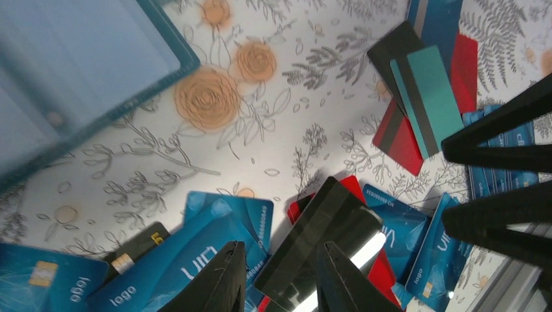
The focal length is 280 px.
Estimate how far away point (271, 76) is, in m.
0.187
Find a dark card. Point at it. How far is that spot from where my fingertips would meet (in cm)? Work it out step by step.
Where the fingertips would meet: pixel (282, 257), depth ≈ 9.5 cm
Dark card: pixel (121, 258), depth ≈ 14.8 cm
Ahead = object depth − fingertip depth = 14.8 − 9.5 = 5.3 cm
Right of the fingertips ≈ -8.5 cm
Down from the fingertips ≈ 2.0 cm
Straight-line distance = √(ahead² + right² + down²) = √(5.3² + (-8.5)² + 2.0²) = 10.2 cm
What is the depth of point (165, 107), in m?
0.162
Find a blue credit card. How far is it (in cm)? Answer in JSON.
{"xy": [51, 279], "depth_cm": 13.6}
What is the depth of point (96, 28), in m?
0.140
